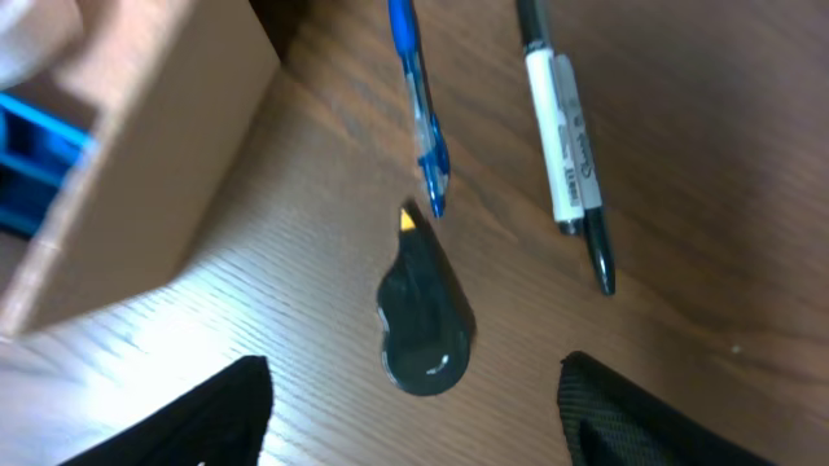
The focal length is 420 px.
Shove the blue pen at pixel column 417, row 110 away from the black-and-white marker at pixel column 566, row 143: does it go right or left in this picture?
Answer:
Left
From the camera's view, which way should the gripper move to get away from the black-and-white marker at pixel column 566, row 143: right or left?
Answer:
Left
